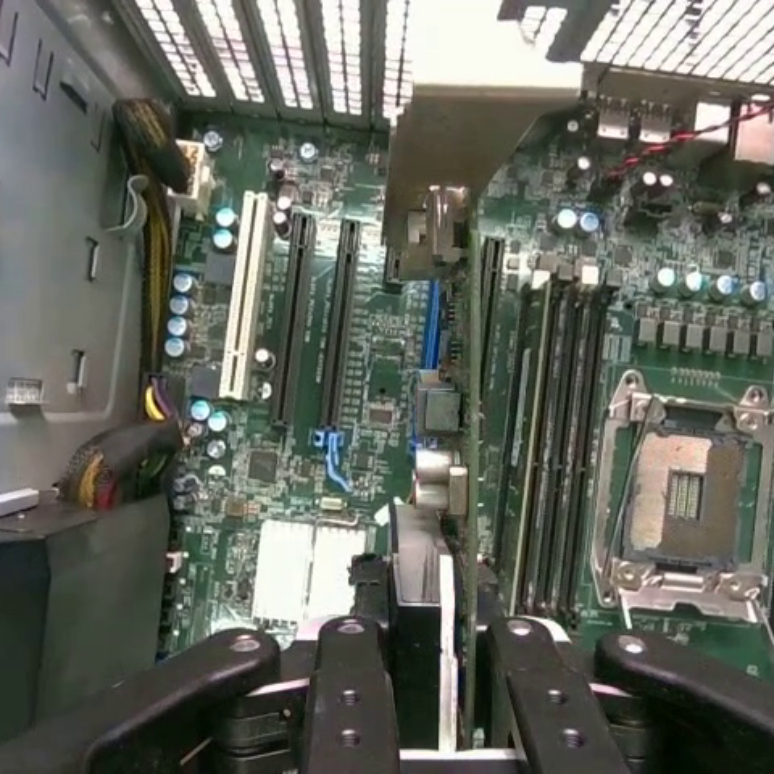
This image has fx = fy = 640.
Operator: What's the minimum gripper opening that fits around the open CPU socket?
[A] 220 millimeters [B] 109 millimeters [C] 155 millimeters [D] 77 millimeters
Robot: [D] 77 millimeters
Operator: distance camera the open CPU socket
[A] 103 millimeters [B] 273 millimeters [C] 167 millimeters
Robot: [B] 273 millimeters
